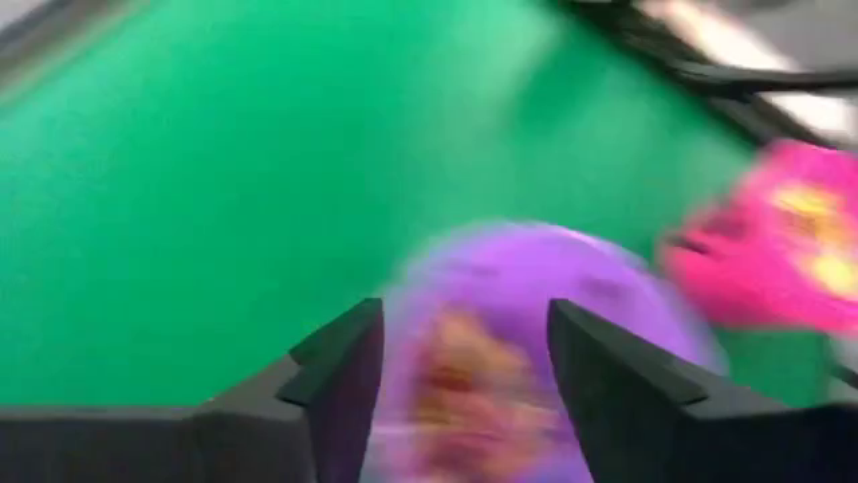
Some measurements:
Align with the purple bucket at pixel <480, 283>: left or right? Right
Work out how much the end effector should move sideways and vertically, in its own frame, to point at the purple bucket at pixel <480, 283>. 1.9 centimeters to the right / 5.8 centimeters down
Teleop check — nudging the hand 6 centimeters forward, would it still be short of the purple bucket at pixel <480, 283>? Yes
